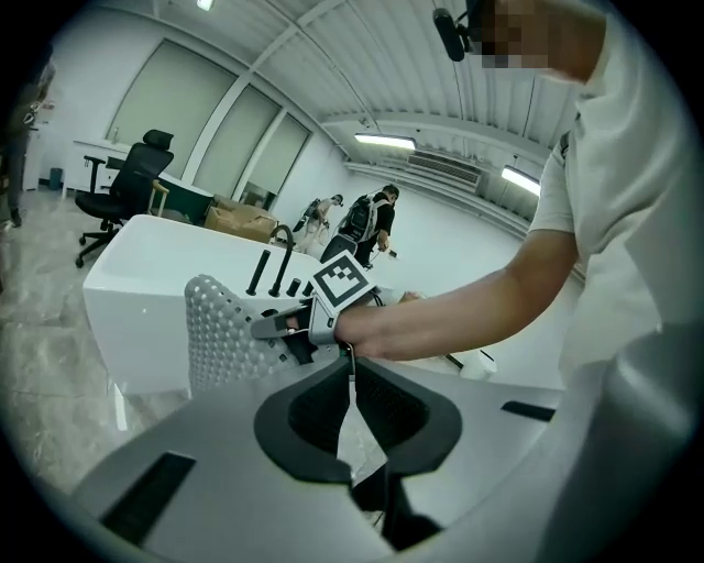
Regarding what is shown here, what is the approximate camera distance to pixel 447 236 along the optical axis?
2778mm

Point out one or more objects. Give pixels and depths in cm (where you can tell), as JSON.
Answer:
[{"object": "mat", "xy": [221, 331], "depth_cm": 22.9}, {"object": "tub", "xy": [133, 287]}]

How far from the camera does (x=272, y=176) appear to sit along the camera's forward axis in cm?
288.3

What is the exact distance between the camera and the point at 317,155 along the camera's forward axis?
319.9 centimetres

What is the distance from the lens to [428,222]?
296.7 centimetres

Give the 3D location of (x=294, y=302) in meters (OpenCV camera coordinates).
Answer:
(-0.276, 0.115, 0.773)

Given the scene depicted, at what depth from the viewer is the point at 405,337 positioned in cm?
19.3

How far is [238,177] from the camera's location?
8.100ft

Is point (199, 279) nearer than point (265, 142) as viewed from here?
Yes

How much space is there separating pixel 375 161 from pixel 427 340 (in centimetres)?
424.3

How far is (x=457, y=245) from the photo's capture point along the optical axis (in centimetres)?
268.3

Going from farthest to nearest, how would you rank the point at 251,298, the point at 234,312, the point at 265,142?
the point at 265,142 → the point at 251,298 → the point at 234,312

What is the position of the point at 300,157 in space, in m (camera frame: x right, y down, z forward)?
(-1.076, -2.586, 2.990)

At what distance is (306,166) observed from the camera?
3.183m

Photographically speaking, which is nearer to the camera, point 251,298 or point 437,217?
point 251,298

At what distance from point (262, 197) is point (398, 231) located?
114.75 inches

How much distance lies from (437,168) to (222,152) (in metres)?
3.656

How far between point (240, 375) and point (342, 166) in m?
4.684
